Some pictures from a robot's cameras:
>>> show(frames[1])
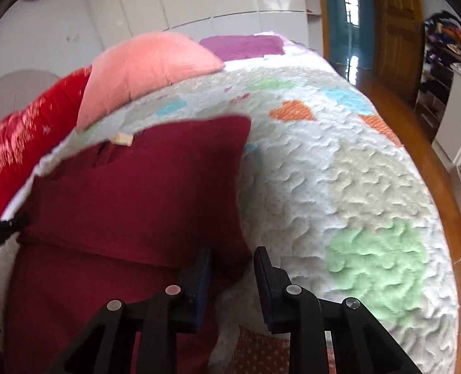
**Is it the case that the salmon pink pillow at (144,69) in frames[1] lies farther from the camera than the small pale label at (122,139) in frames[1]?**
yes

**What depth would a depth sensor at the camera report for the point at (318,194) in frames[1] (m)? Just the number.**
0.151

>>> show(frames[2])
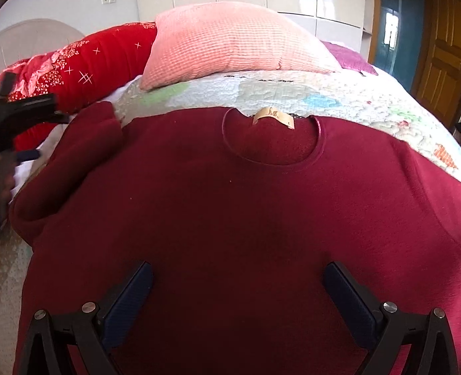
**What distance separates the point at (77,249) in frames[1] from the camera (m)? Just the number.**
0.146

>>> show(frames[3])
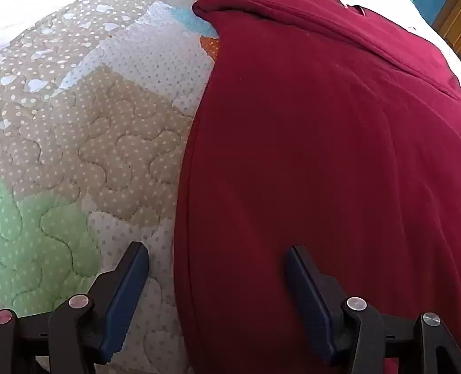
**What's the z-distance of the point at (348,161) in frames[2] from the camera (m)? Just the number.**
0.156

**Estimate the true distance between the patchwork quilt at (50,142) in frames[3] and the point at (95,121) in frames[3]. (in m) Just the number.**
0.030

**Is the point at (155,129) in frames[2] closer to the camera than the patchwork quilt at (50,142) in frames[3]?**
no

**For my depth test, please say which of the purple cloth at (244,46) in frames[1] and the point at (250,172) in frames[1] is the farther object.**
purple cloth at (244,46) in frames[1]

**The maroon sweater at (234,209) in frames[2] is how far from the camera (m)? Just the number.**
0.130

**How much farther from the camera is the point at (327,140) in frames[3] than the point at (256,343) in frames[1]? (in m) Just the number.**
0.071

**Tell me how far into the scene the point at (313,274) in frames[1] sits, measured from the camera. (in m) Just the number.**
0.112

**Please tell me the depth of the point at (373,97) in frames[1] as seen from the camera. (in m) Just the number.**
1.428

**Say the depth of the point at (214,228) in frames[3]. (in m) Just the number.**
0.119

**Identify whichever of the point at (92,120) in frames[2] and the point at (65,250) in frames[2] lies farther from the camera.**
point at (92,120) in frames[2]

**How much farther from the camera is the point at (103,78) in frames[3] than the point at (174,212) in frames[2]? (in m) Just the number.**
0.029

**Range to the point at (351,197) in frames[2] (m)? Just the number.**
0.129

